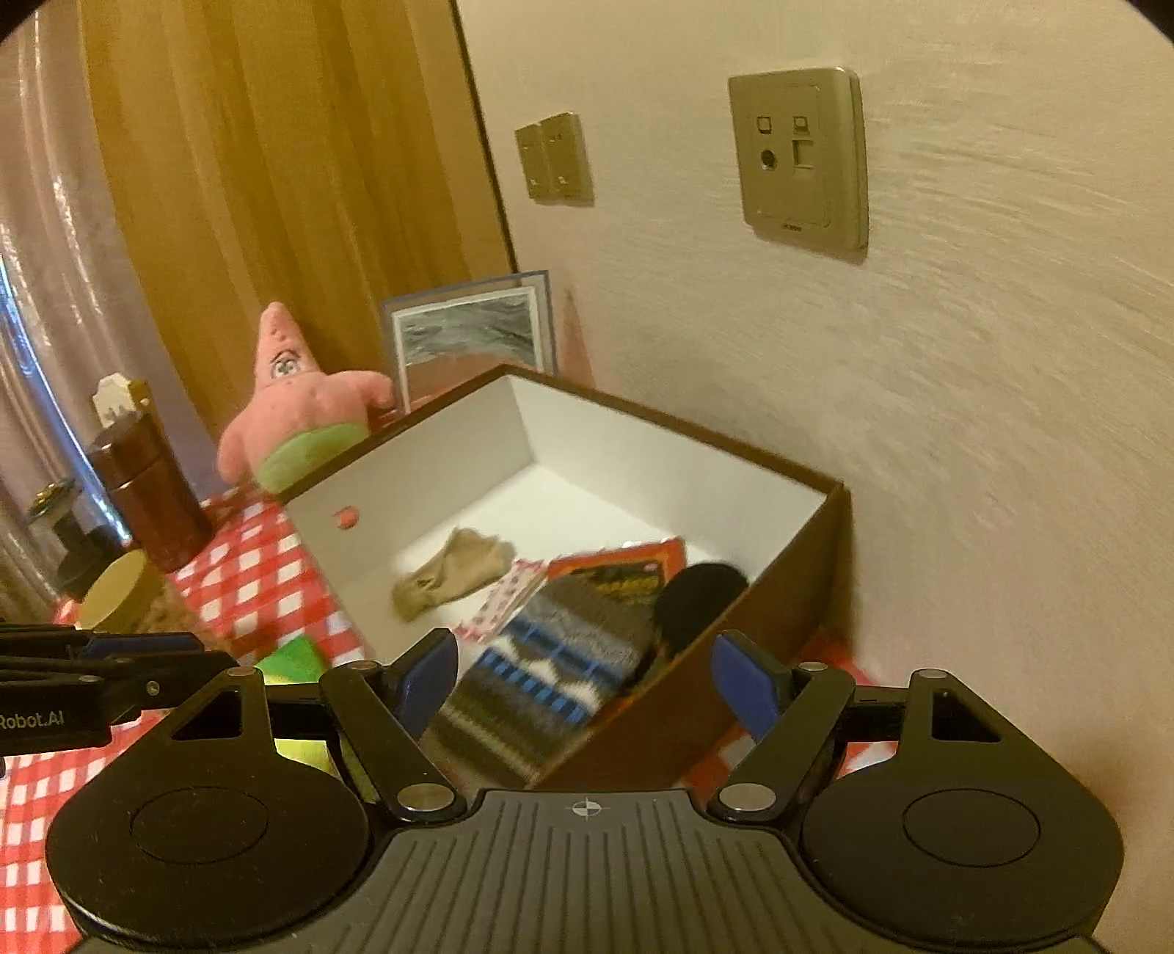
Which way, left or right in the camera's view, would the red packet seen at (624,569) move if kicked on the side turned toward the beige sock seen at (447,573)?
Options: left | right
right
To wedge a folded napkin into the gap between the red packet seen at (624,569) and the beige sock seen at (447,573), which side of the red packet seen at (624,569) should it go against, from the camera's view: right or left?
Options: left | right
left
